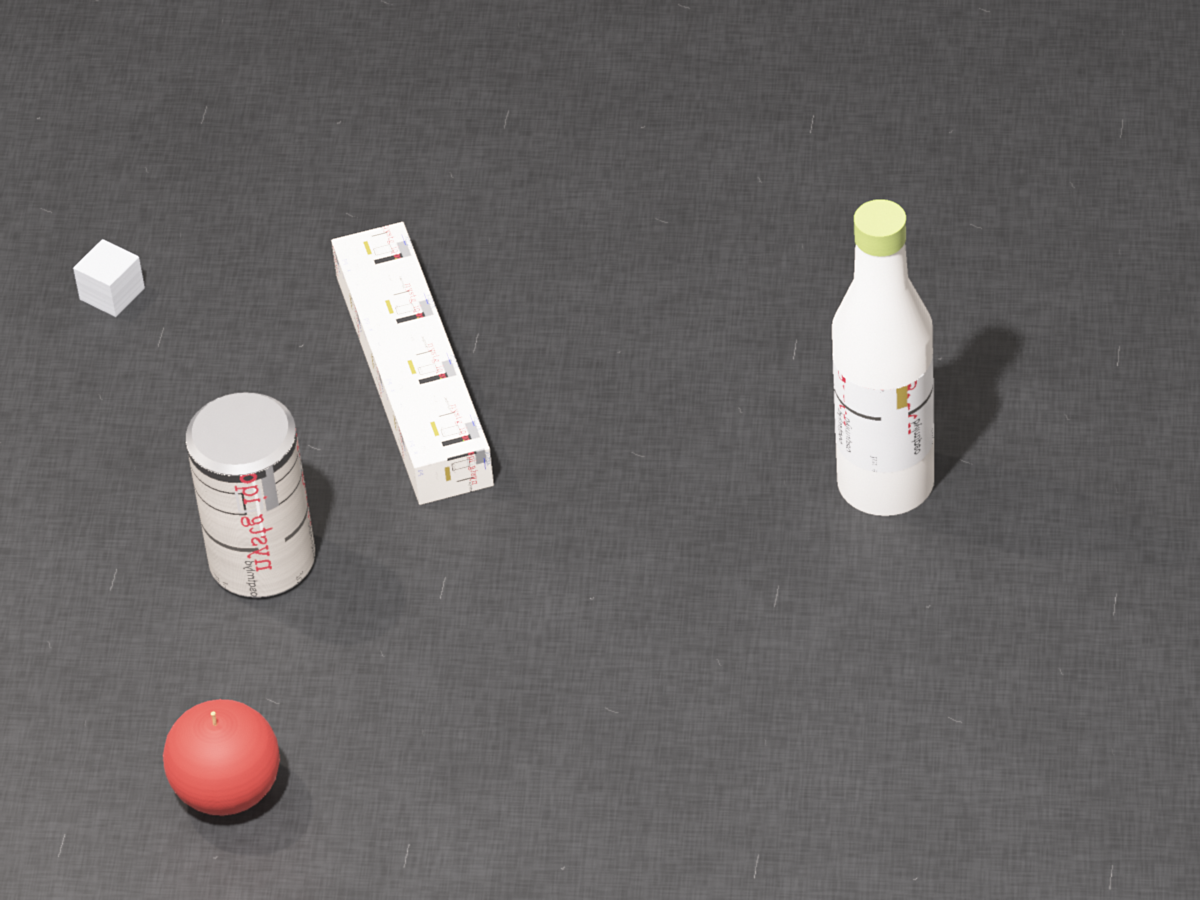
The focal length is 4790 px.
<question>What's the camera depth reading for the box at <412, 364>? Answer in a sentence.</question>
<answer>The z-distance from the camera to the box at <412, 364> is 9.9 feet.</answer>
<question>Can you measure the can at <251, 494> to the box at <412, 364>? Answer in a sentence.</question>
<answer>The distance from the can at <251, 494> to the box at <412, 364> is 0.6 feet.</answer>
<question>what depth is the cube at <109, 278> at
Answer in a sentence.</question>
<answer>Looking through the camera, the cube at <109, 278> is about 10.1 feet away.</answer>
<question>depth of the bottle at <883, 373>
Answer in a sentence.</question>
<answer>The distance from the camera to the bottle at <883, 373> comes out to 9.4 feet.</answer>
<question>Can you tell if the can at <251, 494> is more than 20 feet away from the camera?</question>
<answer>no</answer>
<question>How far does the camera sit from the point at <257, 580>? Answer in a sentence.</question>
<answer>The point at <257, 580> is at a depth of 9.6 feet.</answer>
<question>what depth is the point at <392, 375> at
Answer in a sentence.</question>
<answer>Measured from the camera, the point at <392, 375> is 9.9 feet away.</answer>
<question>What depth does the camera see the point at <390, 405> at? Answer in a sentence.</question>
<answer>The depth of the point at <390, 405> is 9.8 feet.</answer>
